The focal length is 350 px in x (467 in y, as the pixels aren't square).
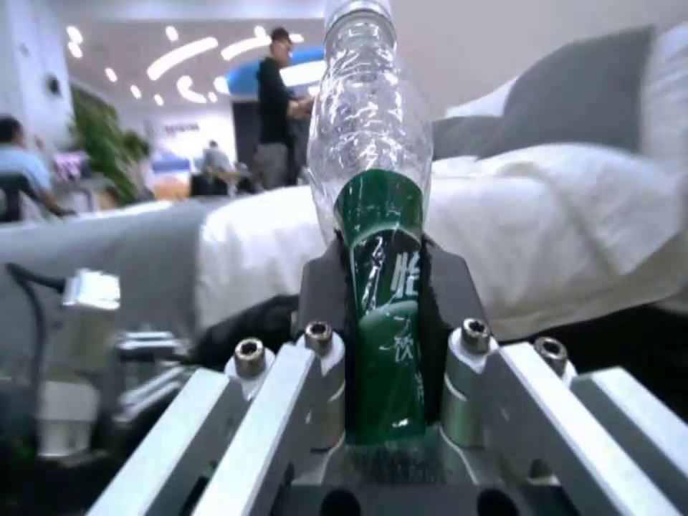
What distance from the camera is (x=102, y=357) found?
0.238 meters

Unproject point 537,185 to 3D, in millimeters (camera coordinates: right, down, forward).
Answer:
(405, -115, 724)

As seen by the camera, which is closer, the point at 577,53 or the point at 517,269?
the point at 517,269

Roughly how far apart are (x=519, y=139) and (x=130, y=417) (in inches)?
41.77

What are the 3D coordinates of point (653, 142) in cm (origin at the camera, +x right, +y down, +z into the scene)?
(74.4, -20.8, 82.9)

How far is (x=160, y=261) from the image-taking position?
0.566 m

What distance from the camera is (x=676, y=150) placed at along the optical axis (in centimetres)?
81.3

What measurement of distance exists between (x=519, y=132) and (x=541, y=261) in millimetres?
443

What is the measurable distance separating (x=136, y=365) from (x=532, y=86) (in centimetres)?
121.9

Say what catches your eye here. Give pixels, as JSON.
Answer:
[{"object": "bottle", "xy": [372, 215]}]

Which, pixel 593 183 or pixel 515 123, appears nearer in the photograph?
pixel 593 183

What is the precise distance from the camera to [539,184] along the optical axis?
727 millimetres

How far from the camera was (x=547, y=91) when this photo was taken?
1025mm

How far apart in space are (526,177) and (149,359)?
74.7 centimetres

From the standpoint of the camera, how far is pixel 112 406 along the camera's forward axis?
241 millimetres

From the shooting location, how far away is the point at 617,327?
80.2 cm

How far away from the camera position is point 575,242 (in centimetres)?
70.6

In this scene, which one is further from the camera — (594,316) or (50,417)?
(594,316)
